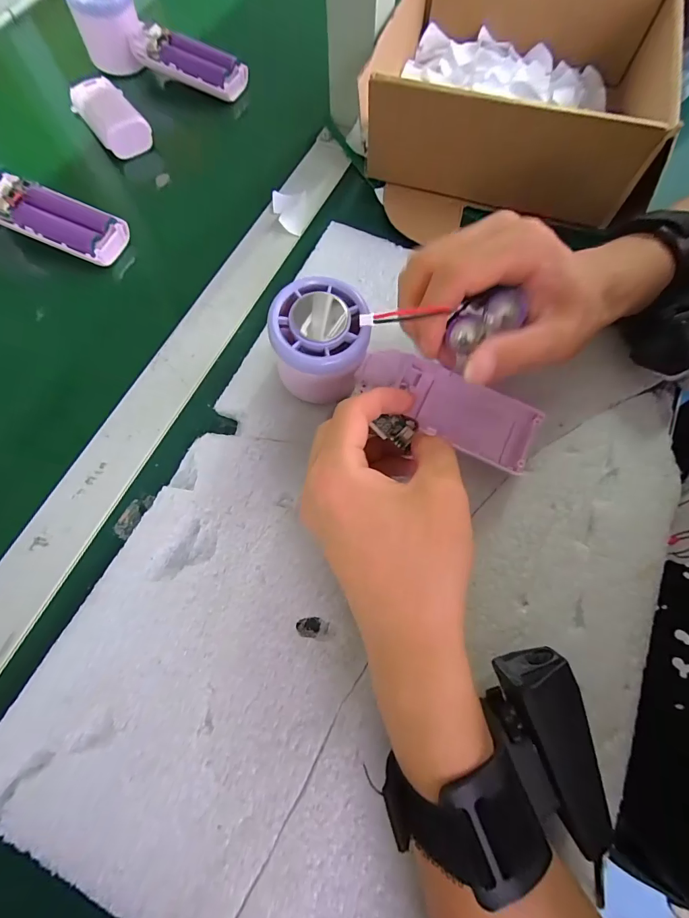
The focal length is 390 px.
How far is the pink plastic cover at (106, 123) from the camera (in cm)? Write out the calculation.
Edges: (80, 82), (144, 154)
Physical size: about 8.8 cm
Size in pixels = sqrt((144 - 80)^2 + (154 - 82)^2) = 96 px
Depth = focal length * physical size / size in pixels = 390 * 8.8 / 96 = 35.8 cm
